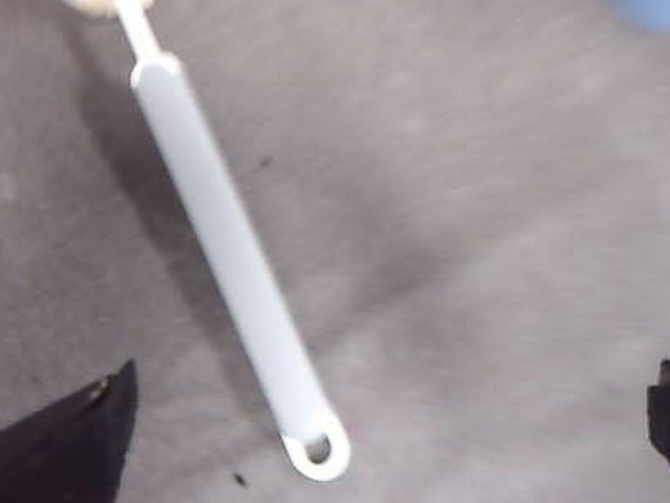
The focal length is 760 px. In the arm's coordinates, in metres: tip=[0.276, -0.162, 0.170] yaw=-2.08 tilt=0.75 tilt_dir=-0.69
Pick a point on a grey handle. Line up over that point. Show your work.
Grey handle: at (226, 253)
Spot straight below the gripper: (332, 467)
Offset right in the picture ≈ -0.040 m
Offset up in the picture ≈ 0.064 m
Picture right, in the arm's axes = (cos(yaw), sin(yaw)) = (cos(-2.08), sin(-2.08)) = (-0.487, -0.873)
Picture up, in the arm's axes = (-sin(yaw), cos(yaw)) = (0.873, -0.487)
Move = offset right * picture right + offset up * picture up = -0.040 * (-0.487, -0.873) + 0.064 * (0.873, -0.487) = (0.075, 0.004) m
Target = tip + move = (0.276, -0.162) + (0.075, 0.004) = (0.351, -0.158) m
Length of the move = sqrt(0.075^2 + 0.004^2) = 0.075 m
Lined up already (within 0.02 m)? 0.075 >= 0.02, so no
